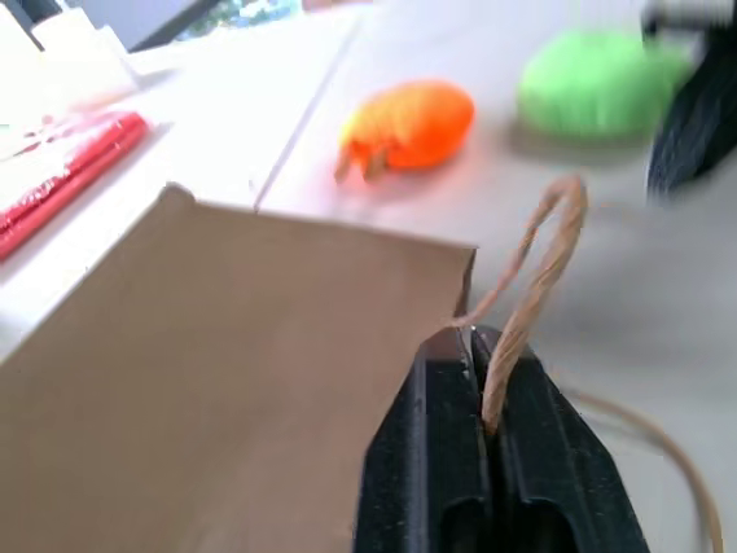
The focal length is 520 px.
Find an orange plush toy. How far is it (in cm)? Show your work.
Pixel: (412, 126)
Opposite edges: (341, 141), (473, 113)
Size in pixels = sqrt((473 - 341)**2 + (141 - 113)**2) = 135 px
True size ~ 8.3 cm
Distance = focal length * true size / size in pixels = 520 * 8.3 / 135 = 32.0 cm
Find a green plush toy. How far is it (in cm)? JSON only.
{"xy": [593, 84], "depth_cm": 28.3}
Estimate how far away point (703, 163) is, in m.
0.186
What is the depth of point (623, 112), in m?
0.278
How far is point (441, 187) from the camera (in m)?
0.316
